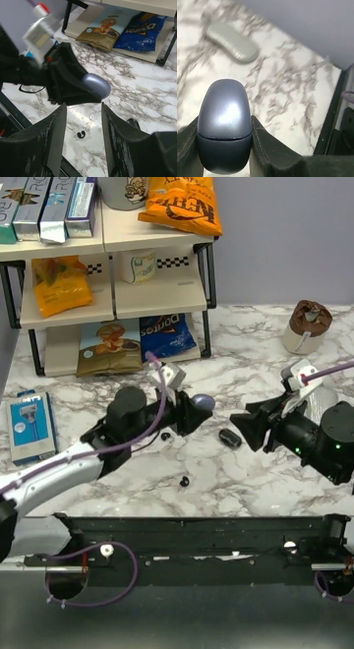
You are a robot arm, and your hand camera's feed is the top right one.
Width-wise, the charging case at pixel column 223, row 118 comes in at 27 mm.
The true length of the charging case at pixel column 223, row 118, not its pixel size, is 55 mm.
